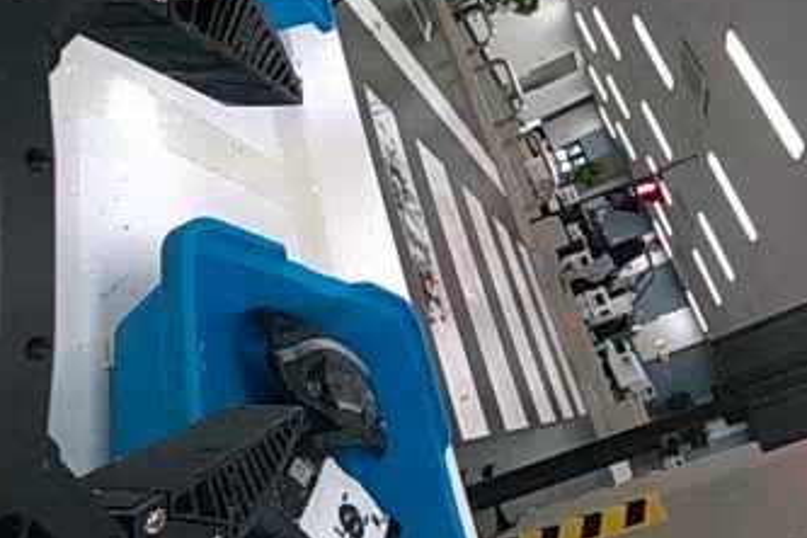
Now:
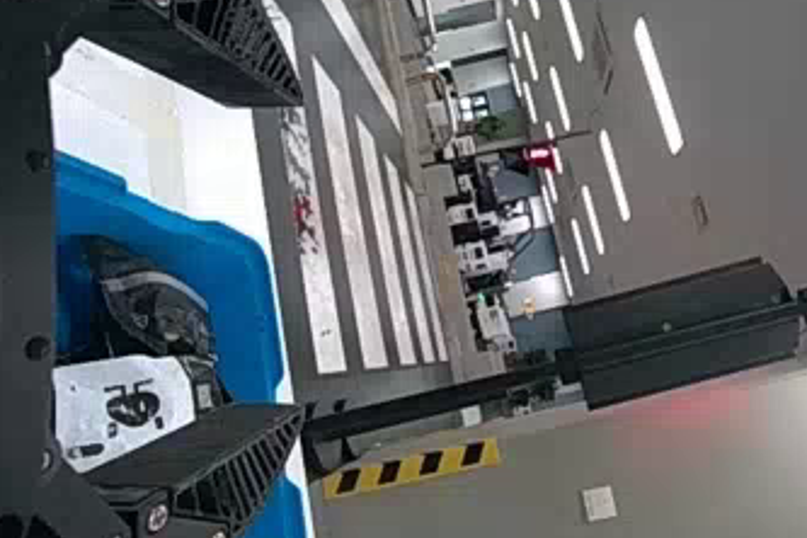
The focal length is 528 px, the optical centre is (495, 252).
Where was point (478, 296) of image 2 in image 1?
[607, 344]
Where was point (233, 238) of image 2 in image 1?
[386, 298]
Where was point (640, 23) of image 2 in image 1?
[731, 34]
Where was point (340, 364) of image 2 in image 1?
[483, 429]
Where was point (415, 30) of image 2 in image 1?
[503, 96]
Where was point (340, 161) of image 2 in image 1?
[454, 230]
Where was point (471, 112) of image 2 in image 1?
[568, 162]
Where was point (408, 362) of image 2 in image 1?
[548, 420]
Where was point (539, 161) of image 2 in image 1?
[647, 195]
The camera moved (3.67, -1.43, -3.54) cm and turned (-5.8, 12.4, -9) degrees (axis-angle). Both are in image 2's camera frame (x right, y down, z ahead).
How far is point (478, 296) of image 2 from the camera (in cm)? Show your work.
Same point in image 1: (607, 344)
Lens distortion: small
With the camera's turn undone = (607, 344) rotated by (5.8, -12.4, 9) degrees = (480, 295)
Parallax in x = 480 - 478 = 2 px, too small to triangulate
Depth ≈ 889.0 cm
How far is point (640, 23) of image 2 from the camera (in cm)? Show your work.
Same point in image 1: (731, 34)
Lens distortion: small
With the camera's turn undone = (731, 34) rotated by (5.8, -12.4, 9) degrees = (645, 19)
Parallax in x = 645 - 640 = 5 px, too small to triangulate
Depth ≈ 477.8 cm
